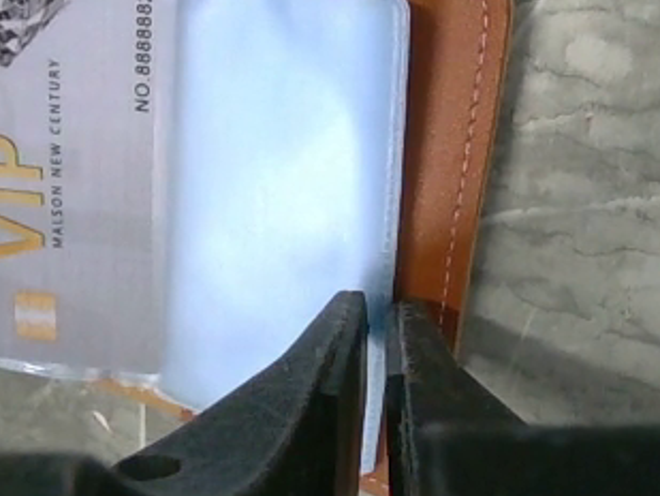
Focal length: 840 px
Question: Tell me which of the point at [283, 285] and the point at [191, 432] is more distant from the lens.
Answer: point at [283, 285]

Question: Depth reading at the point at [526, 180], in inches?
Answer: 5.4

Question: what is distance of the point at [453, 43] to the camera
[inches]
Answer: 5.2

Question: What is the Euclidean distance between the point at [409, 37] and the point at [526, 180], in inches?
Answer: 1.2

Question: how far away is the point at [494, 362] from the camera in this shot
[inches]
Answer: 6.0

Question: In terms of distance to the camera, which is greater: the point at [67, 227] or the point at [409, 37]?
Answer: point at [67, 227]

